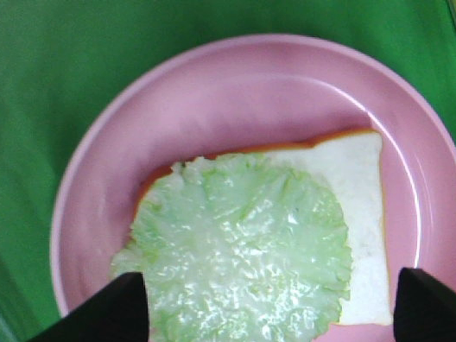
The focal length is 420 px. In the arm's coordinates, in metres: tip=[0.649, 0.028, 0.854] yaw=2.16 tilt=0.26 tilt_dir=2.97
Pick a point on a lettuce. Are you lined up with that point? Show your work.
Lettuce: pixel (243, 267)
Where the gripper would land: (234, 222)
Gap right in the image ≈ 0.005 m
Gap up in the image ≈ -0.024 m
Image right, in the arm's axes = (cos(yaw), sin(yaw)) = (cos(2.16), sin(2.16)) = (-0.556, 0.831)
Image up, in the arm's axes = (-sin(yaw), cos(yaw)) = (-0.831, -0.556)
Move = gap right × image right + gap up × image up = 0.005 × (-0.556, 0.831) + (-0.024) × (-0.831, -0.556) = (0.017, 0.017) m
Goal = tip + move = (0.649, 0.028) + (0.017, 0.017) = (0.666, 0.045) m
Distance to move = √(0.017² + 0.017²) = 0.024 m
Lined up (within 0.02 m)? 0.024 ≥ 0.02, so no
